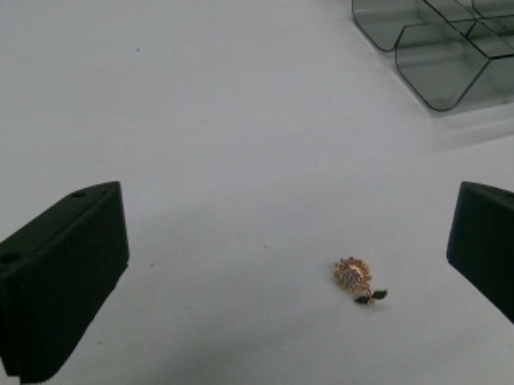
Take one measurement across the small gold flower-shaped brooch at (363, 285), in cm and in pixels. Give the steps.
True span ≈ 2.0 cm
Opposite edges: (340, 262), (377, 299)
Apparent span = √((377 - 340)² + (299 - 262)²) = 52 px
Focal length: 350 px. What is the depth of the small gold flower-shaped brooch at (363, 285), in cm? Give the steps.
Depth = focal length · true span / apparent span = 350 · 2.0 / 52 = 13.5 cm
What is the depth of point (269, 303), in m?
0.136
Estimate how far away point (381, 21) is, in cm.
26.5
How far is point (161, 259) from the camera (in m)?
0.141
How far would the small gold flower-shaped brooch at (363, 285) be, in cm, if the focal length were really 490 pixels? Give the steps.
Depth = focal length · true span / apparent span = 490 · 2.0 / 52 = 18.8 cm
